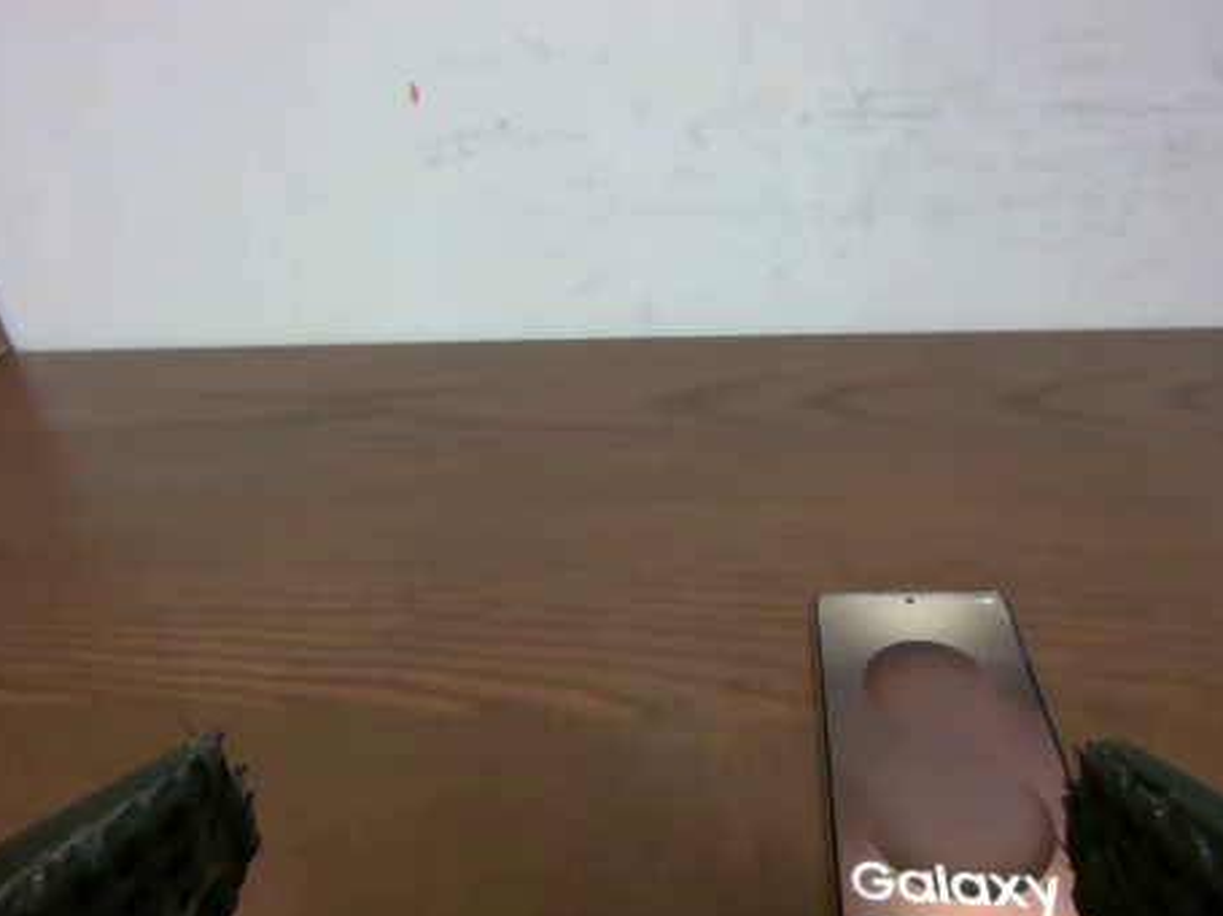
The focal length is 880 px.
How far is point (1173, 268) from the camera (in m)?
0.564
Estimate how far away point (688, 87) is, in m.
0.531
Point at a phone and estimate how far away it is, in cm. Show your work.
Position in the image: (938, 736)
Edges: (829, 793), (1065, 772)
Apparent size = √((1065 - 829)² + (793 - 772)²) = 237 px
Real size ≈ 7.8 cm
Distance = focal length · real size / apparent size = 880 · 7.8 / 237 = 29.0 cm
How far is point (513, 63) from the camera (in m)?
0.532
